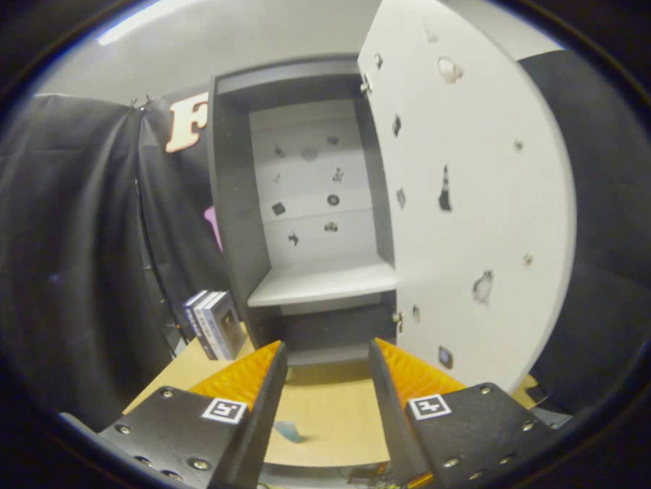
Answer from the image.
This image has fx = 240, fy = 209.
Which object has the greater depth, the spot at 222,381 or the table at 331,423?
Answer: Depth comparison of the spot at 222,381 and the table at 331,423: the farther is the table at 331,423.
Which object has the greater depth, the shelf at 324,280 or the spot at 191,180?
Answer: Depth comparison of the shelf at 324,280 and the spot at 191,180: the farther is the spot at 191,180.
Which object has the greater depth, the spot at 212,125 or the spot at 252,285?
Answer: Depth comparison of the spot at 212,125 and the spot at 252,285: the farther is the spot at 252,285.
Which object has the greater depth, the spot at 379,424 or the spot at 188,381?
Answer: Depth comparison of the spot at 379,424 and the spot at 188,381: the farther is the spot at 188,381.
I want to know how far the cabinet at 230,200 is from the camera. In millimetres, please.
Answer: Looking through the camera, the cabinet at 230,200 is about 479 mm away.
